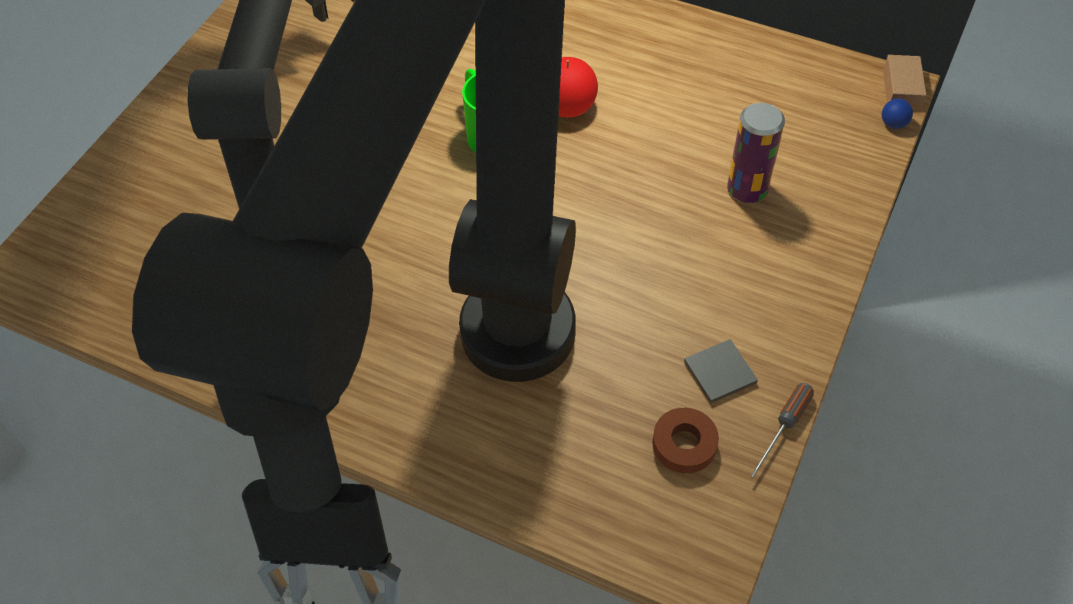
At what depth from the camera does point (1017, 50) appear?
8.817 feet

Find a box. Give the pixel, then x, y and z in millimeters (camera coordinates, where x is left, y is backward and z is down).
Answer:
(905, 80), at (-498, -1482, -299)

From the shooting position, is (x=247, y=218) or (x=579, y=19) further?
(x=579, y=19)

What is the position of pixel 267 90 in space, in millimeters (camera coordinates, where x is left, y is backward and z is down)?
(239, -978, -188)

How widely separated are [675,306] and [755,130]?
0.749 ft

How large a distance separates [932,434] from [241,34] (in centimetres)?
157.9

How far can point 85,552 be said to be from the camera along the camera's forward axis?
200.6 cm

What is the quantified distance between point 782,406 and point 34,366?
163.2cm

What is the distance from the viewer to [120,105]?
2641 mm

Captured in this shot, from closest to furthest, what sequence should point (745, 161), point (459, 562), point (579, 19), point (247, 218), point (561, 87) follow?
1. point (247, 218)
2. point (745, 161)
3. point (561, 87)
4. point (579, 19)
5. point (459, 562)

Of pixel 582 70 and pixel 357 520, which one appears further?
pixel 582 70

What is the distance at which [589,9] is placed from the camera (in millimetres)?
1617

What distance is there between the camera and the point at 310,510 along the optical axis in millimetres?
746

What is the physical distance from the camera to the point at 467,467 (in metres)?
1.206

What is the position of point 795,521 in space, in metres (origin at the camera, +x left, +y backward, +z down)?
(-0.475, -2.013, 0.402)

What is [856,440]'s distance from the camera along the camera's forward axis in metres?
2.103

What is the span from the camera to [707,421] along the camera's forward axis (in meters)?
1.210

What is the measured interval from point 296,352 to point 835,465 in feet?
5.339
